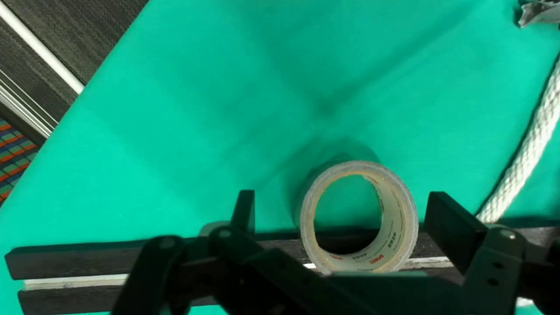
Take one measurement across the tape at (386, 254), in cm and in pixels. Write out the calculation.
True size ≈ 9.4 cm
Opposite edges: (299, 218), (417, 214)
Size in the image = sqrt((417 - 299)^2 + (218 - 214)^2) = 118 px
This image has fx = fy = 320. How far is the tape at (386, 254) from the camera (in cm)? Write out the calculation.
Distance from the camera = focal length * true size / size in the image = 320 * 9.4 / 118 = 25.5 cm
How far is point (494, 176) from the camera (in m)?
0.32
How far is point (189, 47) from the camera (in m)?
0.26
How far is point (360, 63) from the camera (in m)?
0.27
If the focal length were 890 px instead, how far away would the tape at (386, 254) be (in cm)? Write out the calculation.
Distance from the camera = focal length * true size / size in the image = 890 * 9.4 / 118 = 70.9 cm
